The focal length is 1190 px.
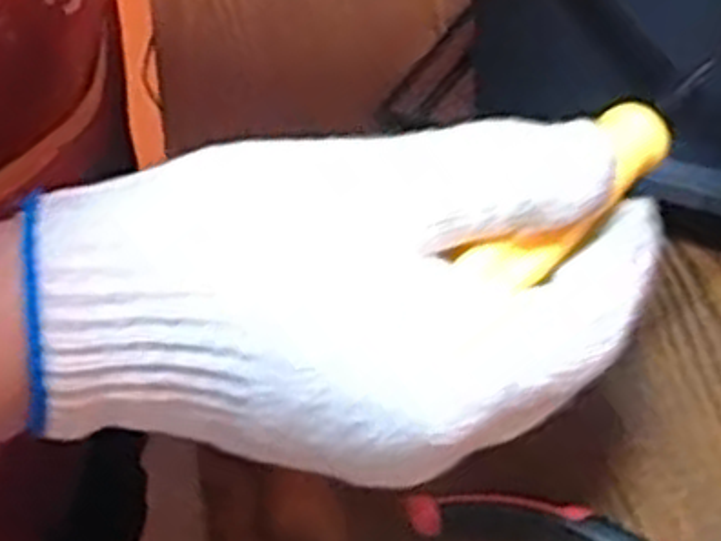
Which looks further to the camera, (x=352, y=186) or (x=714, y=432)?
(x=714, y=432)

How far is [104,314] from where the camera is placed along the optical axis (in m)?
0.26

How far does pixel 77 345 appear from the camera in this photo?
0.26m

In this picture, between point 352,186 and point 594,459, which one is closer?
point 352,186

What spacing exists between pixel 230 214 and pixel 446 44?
0.25 m

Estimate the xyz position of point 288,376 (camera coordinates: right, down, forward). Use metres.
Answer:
(-0.016, 0.024, 0.266)

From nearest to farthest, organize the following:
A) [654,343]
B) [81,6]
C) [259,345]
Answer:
[259,345] < [81,6] < [654,343]

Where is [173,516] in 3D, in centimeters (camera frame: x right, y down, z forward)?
(-16.2, 21.3, 103.0)

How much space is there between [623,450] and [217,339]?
19.0 centimetres

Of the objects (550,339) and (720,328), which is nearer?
(550,339)

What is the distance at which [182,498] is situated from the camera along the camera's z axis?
1.03 metres

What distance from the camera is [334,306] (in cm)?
26.9

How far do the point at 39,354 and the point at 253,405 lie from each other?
0.05 meters

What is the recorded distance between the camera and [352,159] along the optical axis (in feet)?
0.93

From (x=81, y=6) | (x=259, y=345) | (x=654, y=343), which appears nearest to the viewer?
(x=259, y=345)

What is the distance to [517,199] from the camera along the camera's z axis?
0.28 m

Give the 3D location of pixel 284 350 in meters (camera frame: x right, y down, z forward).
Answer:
(-0.017, 0.018, 0.265)

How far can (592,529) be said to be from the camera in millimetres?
360

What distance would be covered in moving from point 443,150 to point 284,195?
1.56 inches

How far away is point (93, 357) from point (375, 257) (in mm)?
67

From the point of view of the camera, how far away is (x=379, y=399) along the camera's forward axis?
266mm

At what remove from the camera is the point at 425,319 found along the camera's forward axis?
27.4cm

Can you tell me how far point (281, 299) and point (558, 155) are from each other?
0.254ft
